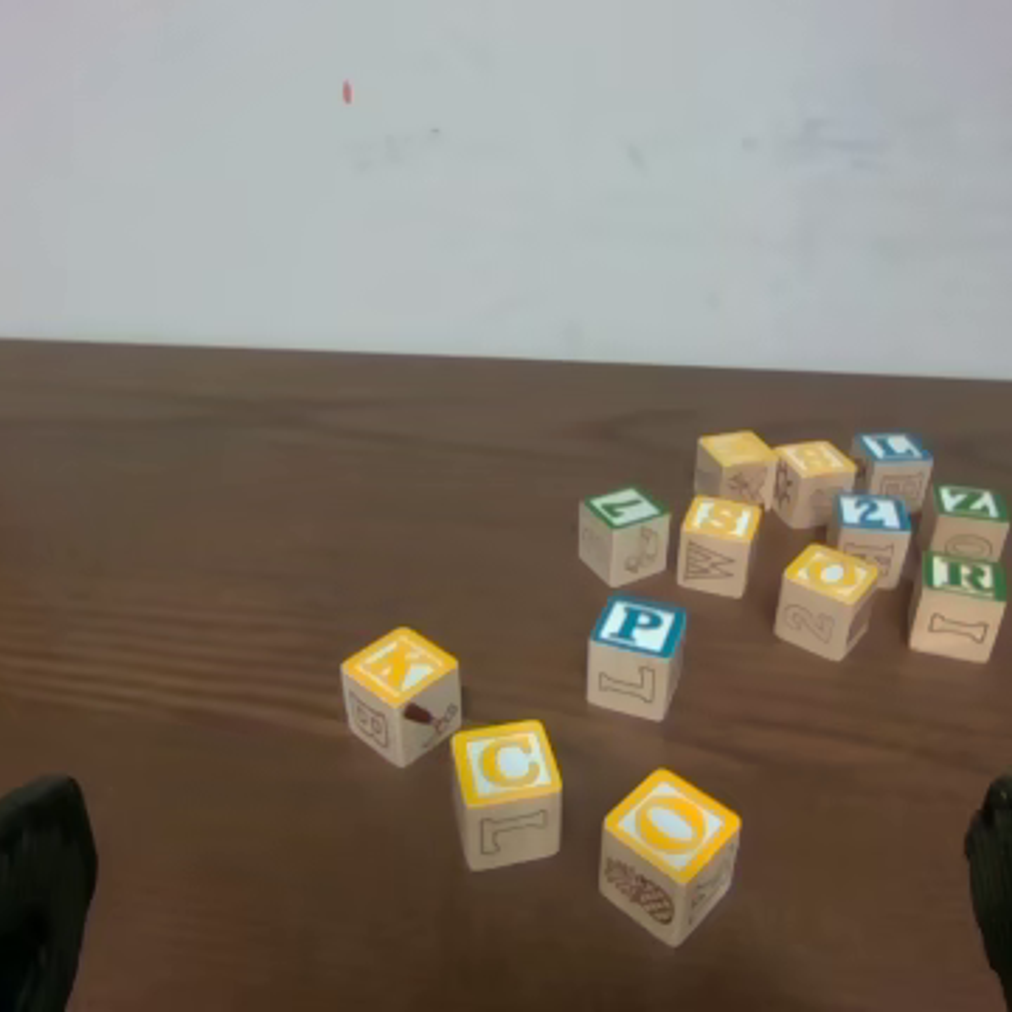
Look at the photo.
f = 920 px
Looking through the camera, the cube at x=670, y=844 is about 25.2 cm away.
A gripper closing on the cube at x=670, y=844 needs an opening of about 4.1 cm.
